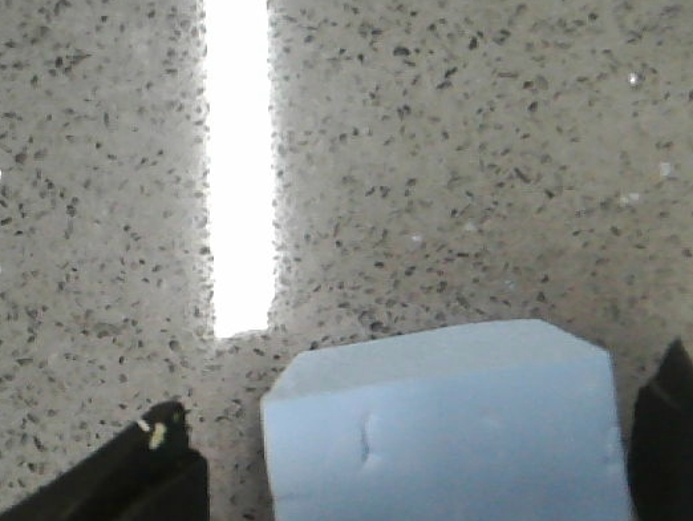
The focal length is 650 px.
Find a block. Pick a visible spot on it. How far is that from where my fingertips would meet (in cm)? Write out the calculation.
Where the fingertips would meet: at (417, 446), depth: about 11.7 cm
Block: at (445, 464), depth: about 10.7 cm
Ahead = object depth - fingertip depth = 10.7 - 11.7 = -1.0 cm
Right of the fingertips: about 0.4 cm
Down from the fingertips: about 0.0 cm
Total distance = sqrt(ahead^2 + right^2 + down^2) = sqrt((-1.0)^2 + 0.4^2 + 0.0^2) = 1.1 cm
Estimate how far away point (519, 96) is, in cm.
16.5
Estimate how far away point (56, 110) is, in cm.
15.9
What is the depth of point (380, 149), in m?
0.164
